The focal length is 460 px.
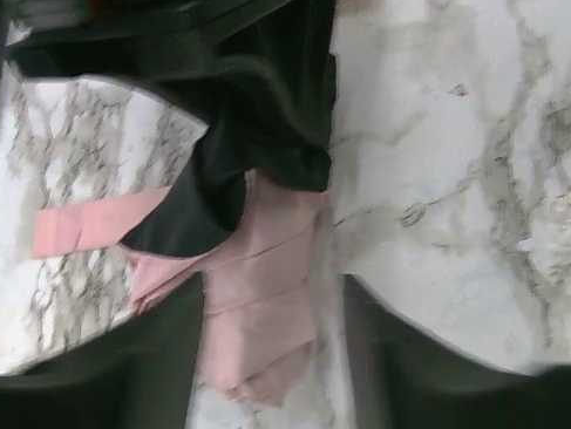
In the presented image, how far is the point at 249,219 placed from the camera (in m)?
0.18

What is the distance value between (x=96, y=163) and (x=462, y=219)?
21.4 centimetres

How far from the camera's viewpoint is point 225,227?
0.16 metres

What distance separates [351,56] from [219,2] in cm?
15.2

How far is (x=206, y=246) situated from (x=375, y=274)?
3.59 inches

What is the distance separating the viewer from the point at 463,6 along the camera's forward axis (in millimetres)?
241

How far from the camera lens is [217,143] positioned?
0.18 m

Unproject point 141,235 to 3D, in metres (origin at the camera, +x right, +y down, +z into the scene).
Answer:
(-0.060, 0.009, 0.193)

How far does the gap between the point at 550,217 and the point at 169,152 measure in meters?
0.20

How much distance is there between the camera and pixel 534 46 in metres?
0.23

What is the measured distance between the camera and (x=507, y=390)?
1.54 inches

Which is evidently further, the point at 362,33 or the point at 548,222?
the point at 362,33

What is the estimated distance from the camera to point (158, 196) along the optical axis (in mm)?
265

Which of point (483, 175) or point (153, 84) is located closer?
point (153, 84)

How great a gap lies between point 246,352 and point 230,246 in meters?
0.04

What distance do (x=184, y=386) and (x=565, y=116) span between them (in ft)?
0.67

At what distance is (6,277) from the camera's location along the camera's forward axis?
0.925 feet

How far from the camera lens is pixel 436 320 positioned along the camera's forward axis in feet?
0.67

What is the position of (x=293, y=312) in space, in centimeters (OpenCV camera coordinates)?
(0.4, 4.2, 19.6)

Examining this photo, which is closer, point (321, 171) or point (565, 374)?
point (565, 374)

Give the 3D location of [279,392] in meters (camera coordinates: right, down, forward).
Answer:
(-0.003, 0.076, 0.194)

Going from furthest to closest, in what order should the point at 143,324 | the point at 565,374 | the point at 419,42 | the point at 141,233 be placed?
1. the point at 419,42
2. the point at 141,233
3. the point at 143,324
4. the point at 565,374

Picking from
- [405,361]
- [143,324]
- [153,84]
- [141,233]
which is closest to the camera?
[405,361]
